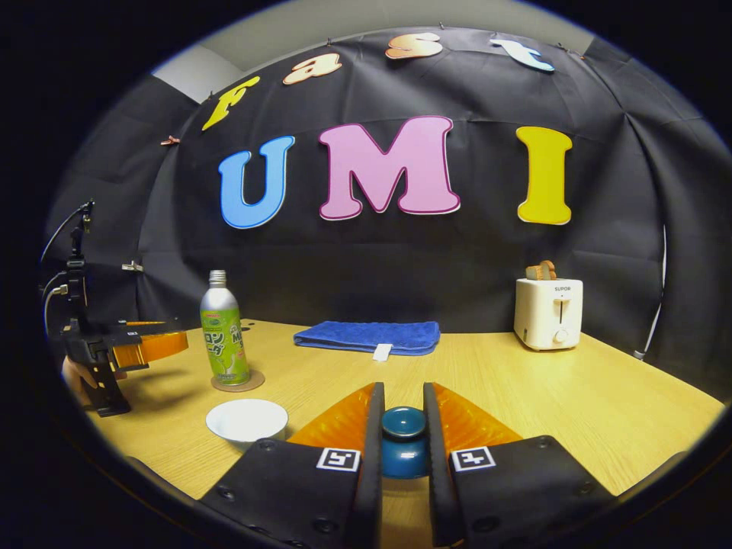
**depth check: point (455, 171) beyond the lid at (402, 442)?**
yes

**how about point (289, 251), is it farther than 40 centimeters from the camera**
yes

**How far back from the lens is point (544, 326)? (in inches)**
15.1 inches

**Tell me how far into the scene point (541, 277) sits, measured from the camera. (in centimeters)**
45.0 centimeters

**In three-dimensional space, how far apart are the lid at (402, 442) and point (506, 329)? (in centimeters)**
65.5 centimeters

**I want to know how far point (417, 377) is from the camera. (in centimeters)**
38.2 centimeters

